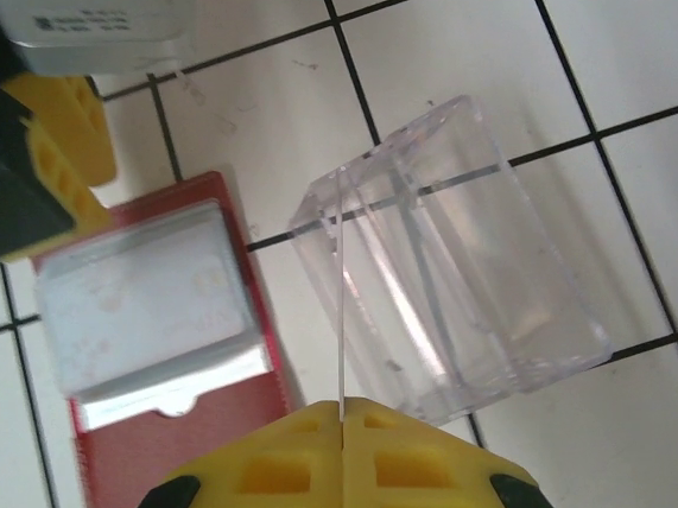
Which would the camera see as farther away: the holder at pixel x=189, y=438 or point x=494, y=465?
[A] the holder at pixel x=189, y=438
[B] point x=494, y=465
[A]

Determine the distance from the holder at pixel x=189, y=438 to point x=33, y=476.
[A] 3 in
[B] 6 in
[A]

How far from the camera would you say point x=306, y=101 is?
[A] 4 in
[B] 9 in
[B]

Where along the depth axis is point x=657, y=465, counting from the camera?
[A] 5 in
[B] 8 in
[B]

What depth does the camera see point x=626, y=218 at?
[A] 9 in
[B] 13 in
[A]

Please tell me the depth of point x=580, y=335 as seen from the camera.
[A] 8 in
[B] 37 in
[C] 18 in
[A]

